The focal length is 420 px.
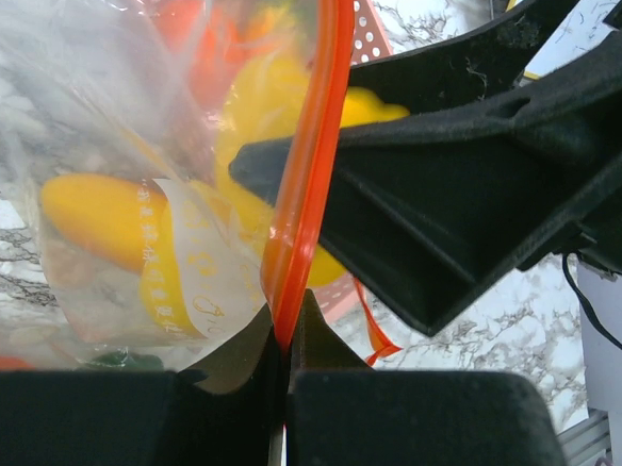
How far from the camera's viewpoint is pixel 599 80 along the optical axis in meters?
0.08

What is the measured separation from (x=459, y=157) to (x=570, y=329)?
0.75 metres

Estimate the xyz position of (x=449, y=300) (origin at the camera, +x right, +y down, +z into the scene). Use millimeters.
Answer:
(39, 19, 116)

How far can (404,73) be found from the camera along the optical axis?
18.8 cm

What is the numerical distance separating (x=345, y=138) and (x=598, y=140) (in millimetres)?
57

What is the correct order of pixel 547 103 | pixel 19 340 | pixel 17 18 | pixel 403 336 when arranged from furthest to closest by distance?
pixel 403 336
pixel 17 18
pixel 19 340
pixel 547 103

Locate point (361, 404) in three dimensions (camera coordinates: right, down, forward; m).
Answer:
(0.004, 0.013, 0.031)

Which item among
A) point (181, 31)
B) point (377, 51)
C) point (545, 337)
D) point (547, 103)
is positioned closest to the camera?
point (547, 103)

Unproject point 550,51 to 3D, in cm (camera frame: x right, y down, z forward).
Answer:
(36.2, -27.5, 63.3)

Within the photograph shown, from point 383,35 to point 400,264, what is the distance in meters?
0.39

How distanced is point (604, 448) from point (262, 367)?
92.0cm

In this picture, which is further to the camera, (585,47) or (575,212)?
(585,47)

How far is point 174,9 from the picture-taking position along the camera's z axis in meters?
0.35

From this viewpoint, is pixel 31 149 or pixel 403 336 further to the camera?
pixel 403 336

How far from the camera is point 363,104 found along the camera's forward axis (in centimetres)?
19.1

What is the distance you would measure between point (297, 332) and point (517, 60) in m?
0.15

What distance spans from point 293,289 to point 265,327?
0.01 m

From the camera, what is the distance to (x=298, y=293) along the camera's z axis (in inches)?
4.22

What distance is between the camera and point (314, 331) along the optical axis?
0.327 feet

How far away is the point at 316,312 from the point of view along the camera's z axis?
116 millimetres

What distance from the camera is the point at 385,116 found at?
0.19 meters

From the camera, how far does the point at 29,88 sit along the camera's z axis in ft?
1.01
